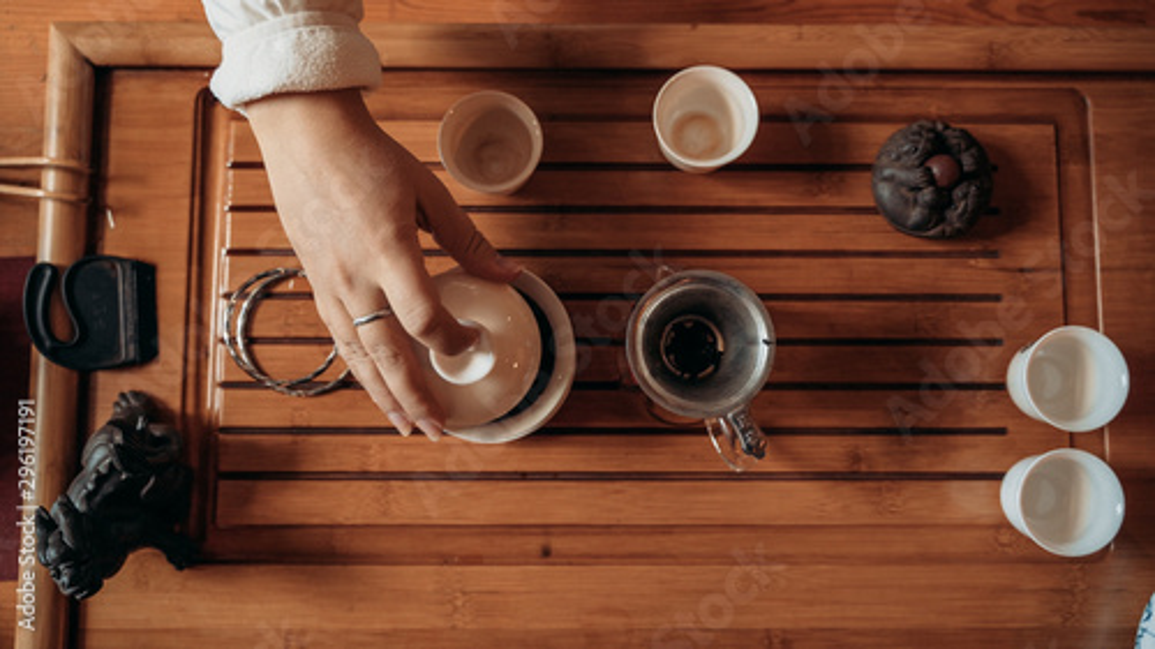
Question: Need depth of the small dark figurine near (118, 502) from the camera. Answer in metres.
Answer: 0.485 m

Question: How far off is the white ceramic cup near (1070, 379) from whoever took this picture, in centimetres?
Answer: 52.8 cm

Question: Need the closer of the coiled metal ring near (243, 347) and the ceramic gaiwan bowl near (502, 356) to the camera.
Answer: The ceramic gaiwan bowl

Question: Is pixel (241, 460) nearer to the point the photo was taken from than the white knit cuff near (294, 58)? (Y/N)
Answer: N

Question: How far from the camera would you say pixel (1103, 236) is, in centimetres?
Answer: 54.9 cm

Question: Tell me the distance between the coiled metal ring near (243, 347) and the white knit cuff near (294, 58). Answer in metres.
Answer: 0.186 m

